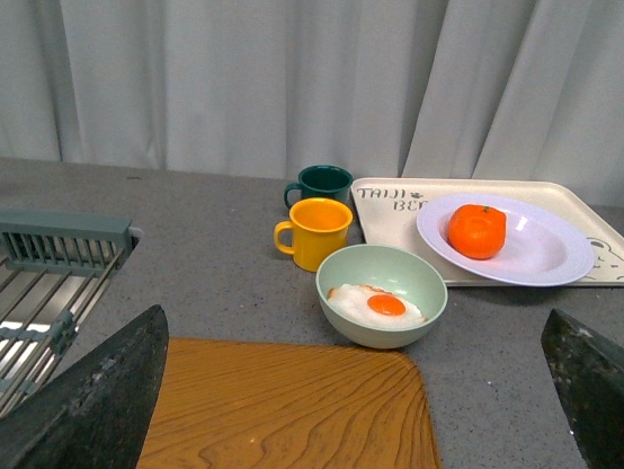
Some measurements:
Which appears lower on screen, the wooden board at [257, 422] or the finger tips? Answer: The wooden board at [257, 422]
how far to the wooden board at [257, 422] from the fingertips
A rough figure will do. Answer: About 31 cm
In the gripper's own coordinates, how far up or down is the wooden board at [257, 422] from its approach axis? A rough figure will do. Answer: Down 25 cm
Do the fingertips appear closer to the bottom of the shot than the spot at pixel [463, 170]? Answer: Yes
